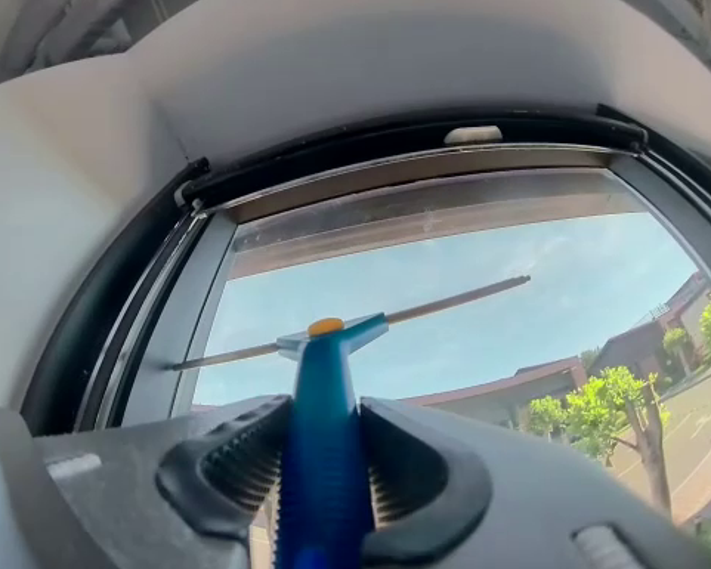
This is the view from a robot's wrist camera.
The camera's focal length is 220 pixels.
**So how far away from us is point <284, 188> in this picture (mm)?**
approximately 251 mm

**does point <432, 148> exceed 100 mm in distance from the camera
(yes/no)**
yes

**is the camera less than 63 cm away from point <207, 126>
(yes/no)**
yes

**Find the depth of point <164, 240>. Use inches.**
approximately 8.1 in

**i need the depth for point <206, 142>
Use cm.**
approximately 31.4 cm

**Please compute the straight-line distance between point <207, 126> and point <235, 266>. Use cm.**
approximately 26.2 cm

